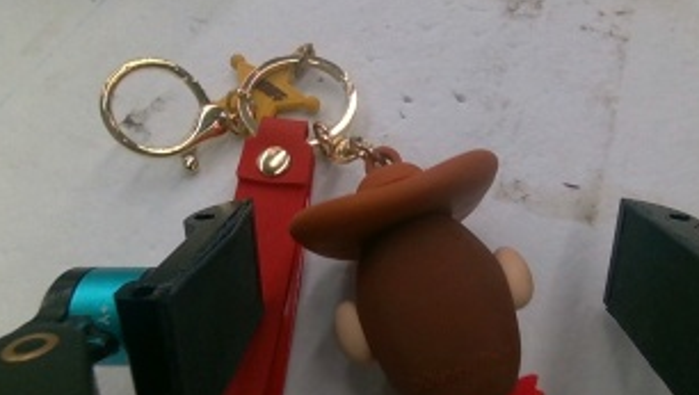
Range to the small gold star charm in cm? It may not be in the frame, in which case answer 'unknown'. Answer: 13.6
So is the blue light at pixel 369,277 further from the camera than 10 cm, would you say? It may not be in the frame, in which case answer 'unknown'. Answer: unknown
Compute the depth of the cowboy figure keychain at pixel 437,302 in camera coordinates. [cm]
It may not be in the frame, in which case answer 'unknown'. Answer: 7.7
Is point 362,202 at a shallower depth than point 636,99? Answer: yes
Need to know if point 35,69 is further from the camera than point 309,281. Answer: yes
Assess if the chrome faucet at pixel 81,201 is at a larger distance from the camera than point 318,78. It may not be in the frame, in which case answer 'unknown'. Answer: unknown
